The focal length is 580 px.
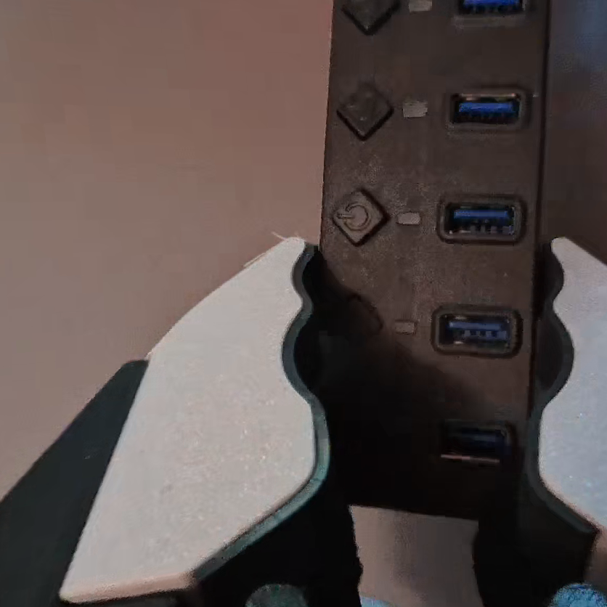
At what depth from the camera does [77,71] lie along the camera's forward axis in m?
0.245

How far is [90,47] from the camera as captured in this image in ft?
0.814

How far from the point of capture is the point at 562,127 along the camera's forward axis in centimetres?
19.4

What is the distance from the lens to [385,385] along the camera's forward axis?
0.116 metres

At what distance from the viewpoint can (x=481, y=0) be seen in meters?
0.113

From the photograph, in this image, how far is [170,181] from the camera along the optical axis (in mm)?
218
